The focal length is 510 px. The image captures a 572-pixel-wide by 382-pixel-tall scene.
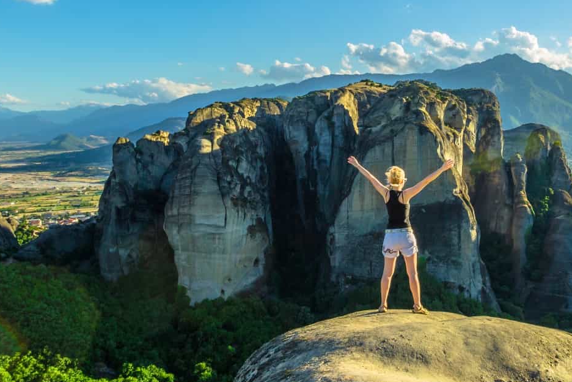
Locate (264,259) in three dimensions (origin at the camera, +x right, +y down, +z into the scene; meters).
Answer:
(-0.77, 3.59, 27.54)

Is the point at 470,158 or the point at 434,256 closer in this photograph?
the point at 434,256

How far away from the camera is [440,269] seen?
25260 mm

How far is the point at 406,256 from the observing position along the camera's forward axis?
7764 millimetres

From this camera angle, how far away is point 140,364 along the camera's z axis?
73.7 ft

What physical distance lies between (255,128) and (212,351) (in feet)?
40.9

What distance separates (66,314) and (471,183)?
2438 centimetres

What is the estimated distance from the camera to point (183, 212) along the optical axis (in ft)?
84.6

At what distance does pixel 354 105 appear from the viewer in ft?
107

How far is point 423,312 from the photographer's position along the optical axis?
839 centimetres

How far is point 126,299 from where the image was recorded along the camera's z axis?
27.0m

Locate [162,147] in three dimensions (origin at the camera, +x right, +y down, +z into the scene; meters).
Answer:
(-6.39, -2.44, 31.23)

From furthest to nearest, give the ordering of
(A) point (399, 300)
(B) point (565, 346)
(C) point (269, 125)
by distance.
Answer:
(C) point (269, 125) → (A) point (399, 300) → (B) point (565, 346)

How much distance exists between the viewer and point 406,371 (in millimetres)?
5866

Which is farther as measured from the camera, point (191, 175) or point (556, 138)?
point (556, 138)

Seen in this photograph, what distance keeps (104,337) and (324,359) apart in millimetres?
19874

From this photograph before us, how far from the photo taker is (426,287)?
24.1 m

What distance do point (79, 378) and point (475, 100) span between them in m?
30.7

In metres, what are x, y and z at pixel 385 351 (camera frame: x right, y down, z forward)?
(1.27, 1.99, 6.22)

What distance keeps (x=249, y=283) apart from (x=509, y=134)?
3473cm

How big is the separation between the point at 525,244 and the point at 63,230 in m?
26.9

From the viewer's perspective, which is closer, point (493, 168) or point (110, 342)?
point (110, 342)

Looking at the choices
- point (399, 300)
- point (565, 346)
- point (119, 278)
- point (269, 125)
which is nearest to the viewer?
point (565, 346)
